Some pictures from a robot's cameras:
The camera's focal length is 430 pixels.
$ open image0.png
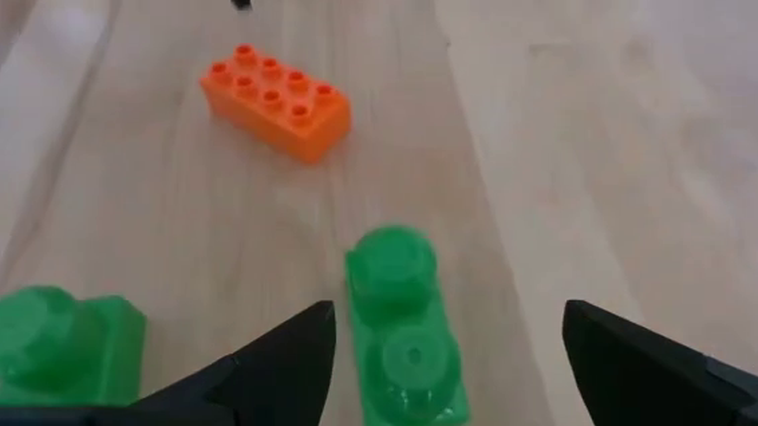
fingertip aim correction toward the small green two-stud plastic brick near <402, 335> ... Left by 1.1 cm / down by 0.8 cm
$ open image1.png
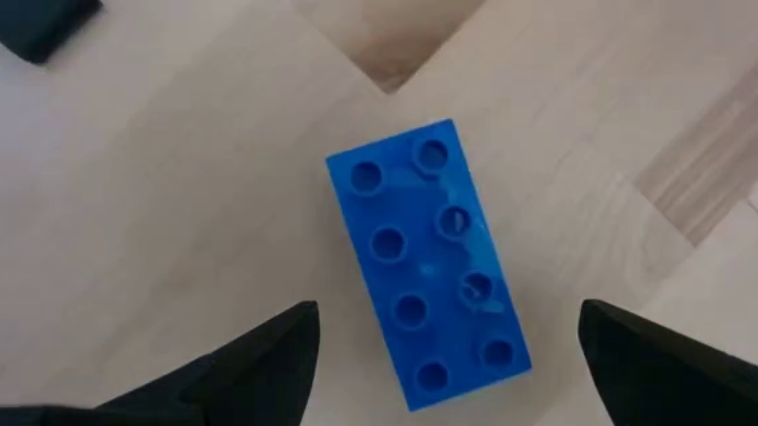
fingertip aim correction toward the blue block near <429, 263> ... Left by 0.5 cm / up by 1.6 cm
